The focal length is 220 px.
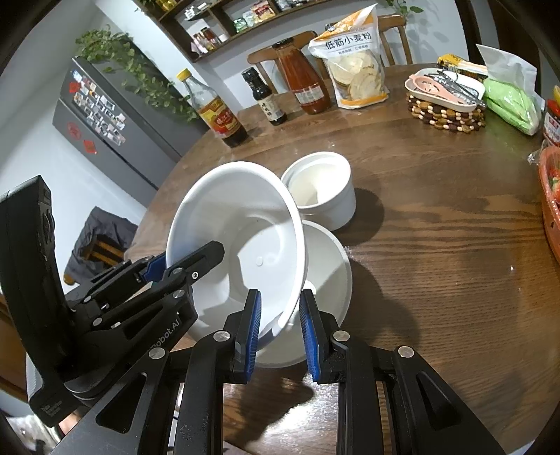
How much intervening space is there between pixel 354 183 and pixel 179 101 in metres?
1.46

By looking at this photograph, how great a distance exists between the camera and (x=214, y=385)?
53mm

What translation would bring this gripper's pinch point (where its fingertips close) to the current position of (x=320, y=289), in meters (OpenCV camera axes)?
(0.033, 0.005, 0.040)

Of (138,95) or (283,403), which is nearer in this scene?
(283,403)

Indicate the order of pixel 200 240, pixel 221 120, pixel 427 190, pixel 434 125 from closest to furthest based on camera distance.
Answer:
pixel 200 240
pixel 427 190
pixel 434 125
pixel 221 120

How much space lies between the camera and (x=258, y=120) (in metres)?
0.53

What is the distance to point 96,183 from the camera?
1.36 metres

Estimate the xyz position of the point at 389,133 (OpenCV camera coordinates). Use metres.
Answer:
(0.182, -0.174, 0.288)

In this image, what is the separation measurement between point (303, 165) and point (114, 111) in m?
1.35

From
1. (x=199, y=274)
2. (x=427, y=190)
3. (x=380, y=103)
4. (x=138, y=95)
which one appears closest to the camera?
(x=199, y=274)

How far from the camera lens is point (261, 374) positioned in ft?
0.66

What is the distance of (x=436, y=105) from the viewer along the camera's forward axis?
0.23 metres

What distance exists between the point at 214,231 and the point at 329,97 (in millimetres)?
416

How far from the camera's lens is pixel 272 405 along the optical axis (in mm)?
178

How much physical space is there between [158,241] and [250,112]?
48.1cm

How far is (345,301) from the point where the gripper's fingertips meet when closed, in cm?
5.5

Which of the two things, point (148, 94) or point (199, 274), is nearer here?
point (199, 274)

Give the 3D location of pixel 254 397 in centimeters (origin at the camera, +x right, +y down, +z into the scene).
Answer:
(-2.5, 17.4, 19.0)

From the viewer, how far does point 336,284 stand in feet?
0.53

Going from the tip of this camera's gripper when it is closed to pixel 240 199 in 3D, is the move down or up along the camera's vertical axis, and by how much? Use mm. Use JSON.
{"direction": "up", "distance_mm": 65}

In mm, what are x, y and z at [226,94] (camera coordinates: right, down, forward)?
(-369, -1041, 1269)

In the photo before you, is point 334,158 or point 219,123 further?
point 219,123

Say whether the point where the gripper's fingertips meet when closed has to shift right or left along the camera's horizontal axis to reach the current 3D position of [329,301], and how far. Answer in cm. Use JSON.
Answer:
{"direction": "right", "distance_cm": 3.9}

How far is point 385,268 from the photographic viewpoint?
20.1 centimetres

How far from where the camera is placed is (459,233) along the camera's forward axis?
17.1 centimetres

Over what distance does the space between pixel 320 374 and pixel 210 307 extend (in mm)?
113

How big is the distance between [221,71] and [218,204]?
1553 mm
